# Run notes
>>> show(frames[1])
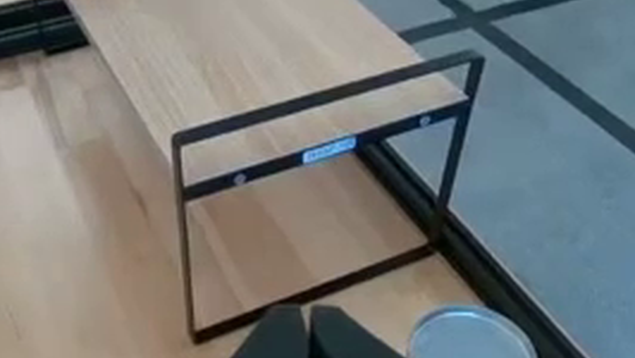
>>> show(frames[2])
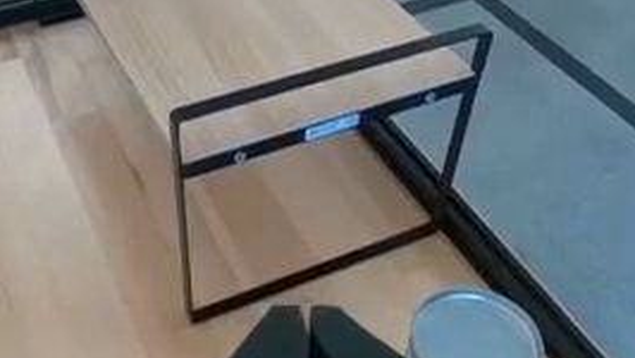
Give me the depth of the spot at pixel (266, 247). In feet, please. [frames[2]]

approximately 1.9 ft

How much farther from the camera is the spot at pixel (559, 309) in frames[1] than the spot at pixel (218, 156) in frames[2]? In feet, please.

4.1 ft

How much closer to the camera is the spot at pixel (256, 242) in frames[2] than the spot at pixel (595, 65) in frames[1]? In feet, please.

6.0 ft

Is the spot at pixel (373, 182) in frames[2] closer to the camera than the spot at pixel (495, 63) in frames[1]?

yes

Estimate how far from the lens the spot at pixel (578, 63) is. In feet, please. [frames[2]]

approximately 7.5 ft

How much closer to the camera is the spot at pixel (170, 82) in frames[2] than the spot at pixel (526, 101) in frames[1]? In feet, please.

5.8 ft

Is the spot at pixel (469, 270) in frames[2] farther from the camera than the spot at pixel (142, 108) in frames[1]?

yes

